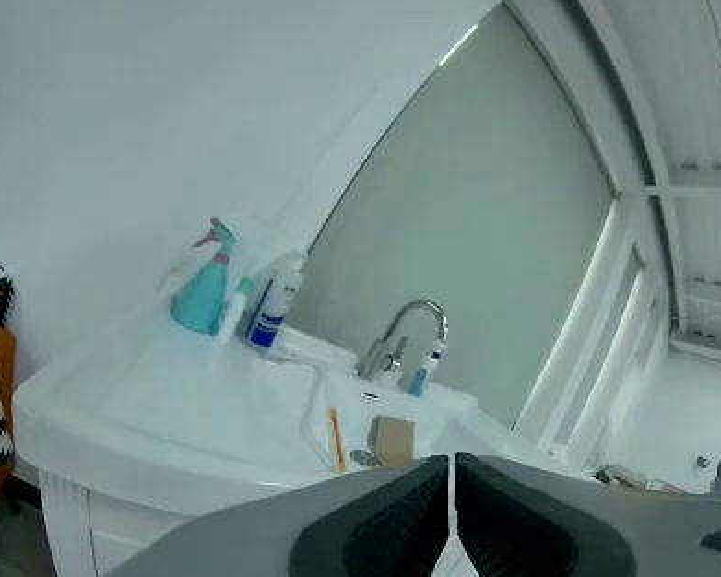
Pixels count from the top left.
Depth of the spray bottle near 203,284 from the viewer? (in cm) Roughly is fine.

About 53 cm

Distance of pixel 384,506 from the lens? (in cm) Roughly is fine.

About 7 cm

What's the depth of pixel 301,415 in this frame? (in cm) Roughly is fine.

About 58 cm

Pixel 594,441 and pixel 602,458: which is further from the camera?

Pixel 602,458

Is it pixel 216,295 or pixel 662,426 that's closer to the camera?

Pixel 216,295

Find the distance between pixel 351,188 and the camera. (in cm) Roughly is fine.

About 90 cm

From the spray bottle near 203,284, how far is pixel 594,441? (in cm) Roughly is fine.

About 288 cm

